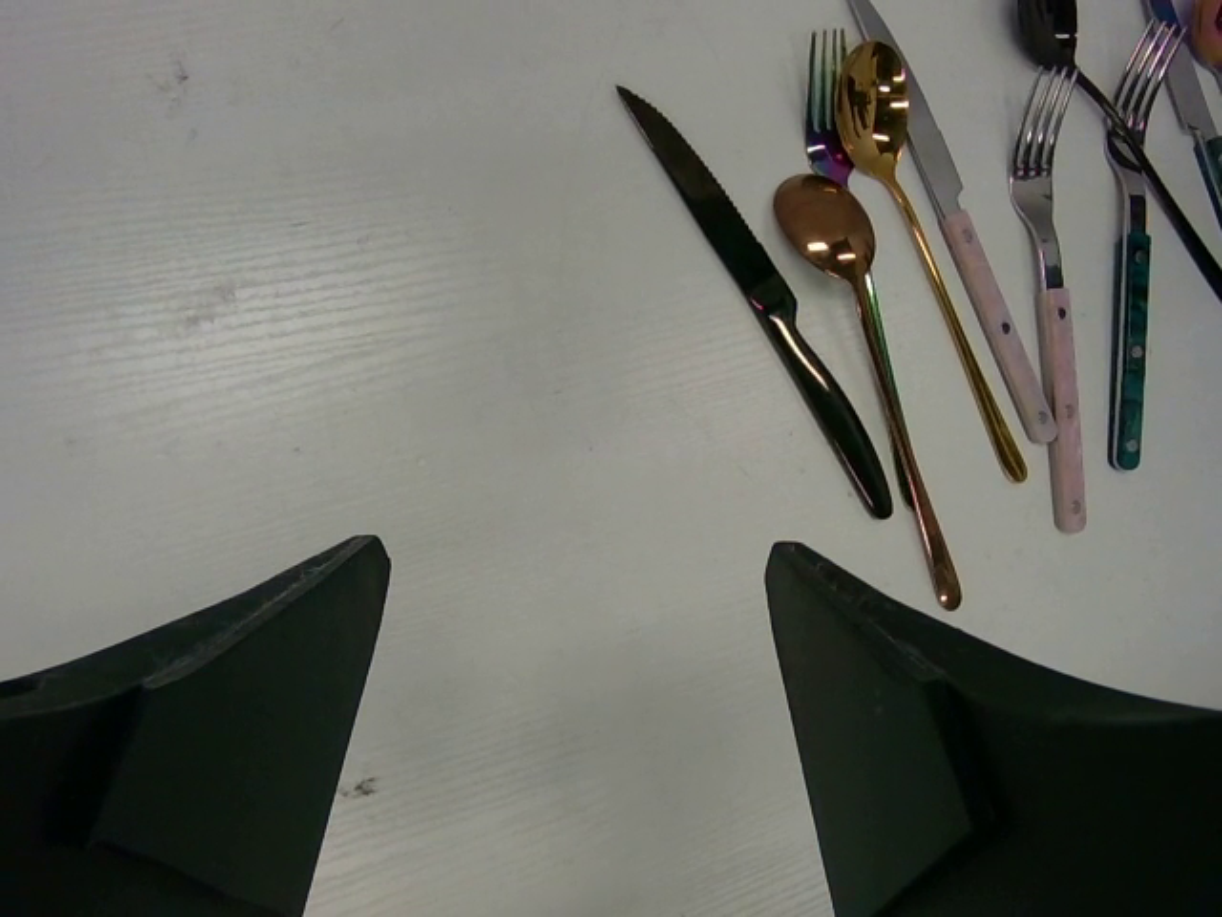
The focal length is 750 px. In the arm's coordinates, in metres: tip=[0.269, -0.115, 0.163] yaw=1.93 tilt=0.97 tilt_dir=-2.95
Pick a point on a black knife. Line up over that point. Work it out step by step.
Black knife: pixel (774, 304)
Going straight down, the gripper lands at: (496, 537)
Gap right in the image: about 0.115 m
Gap up in the image: about 0.099 m
Image right, in the arm's axes = (cos(yaw), sin(yaw)) = (cos(1.93), sin(1.93)) = (-0.352, 0.936)
Image up, in the arm's axes = (-sin(yaw), cos(yaw)) = (-0.936, -0.352)
Move = gap right * image right + gap up * image up = 0.115 * (-0.352, 0.936) + 0.099 * (-0.936, -0.352) = (-0.133, 0.073) m
Target = tip + move = (0.269, -0.115) + (-0.133, 0.073) = (0.136, -0.042) m
Length of the move = sqrt((-0.133)^2 + 0.073^2) = 0.152 m
Already lined up (within 0.02 m)? 0.152 >= 0.02, so no
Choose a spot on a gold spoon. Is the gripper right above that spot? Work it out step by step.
Gold spoon: pixel (825, 224)
Going straight down, the gripper lands at: (496, 537)
Gap right in the image: about 0.134 m
Gap up in the image: about 0.133 m
Image right, in the arm's axes = (cos(yaw), sin(yaw)) = (cos(1.93), sin(1.93)) = (-0.352, 0.936)
Image up, in the arm's axes = (-sin(yaw), cos(yaw)) = (-0.936, -0.352)
Move = gap right * image right + gap up * image up = 0.134 * (-0.352, 0.936) + 0.133 * (-0.936, -0.352) = (-0.172, 0.079) m
Target = tip + move = (0.269, -0.115) + (-0.172, 0.079) = (0.097, -0.036) m
Length of the move = sqrt((-0.172)^2 + 0.079^2) = 0.189 m
Lined up (within 0.02 m)? 0.189 >= 0.02, so no
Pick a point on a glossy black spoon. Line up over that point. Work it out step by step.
Glossy black spoon: pixel (1051, 33)
Going straight down, the gripper lands at: (496, 537)
Gap right in the image: about 0.253 m
Gap up in the image: about 0.237 m
Image right, in the arm's axes = (cos(yaw), sin(yaw)) = (cos(1.93), sin(1.93)) = (-0.352, 0.936)
Image up, in the arm's axes = (-sin(yaw), cos(yaw)) = (-0.936, -0.352)
Move = gap right * image right + gap up * image up = 0.253 * (-0.352, 0.936) + 0.237 * (-0.936, -0.352) = (-0.311, 0.153) m
Target = tip + move = (0.269, -0.115) + (-0.311, 0.153) = (-0.042, 0.038) m
Length of the move = sqrt((-0.311)^2 + 0.153^2) = 0.347 m
Already lined up (within 0.02 m)? 0.347 >= 0.02, so no
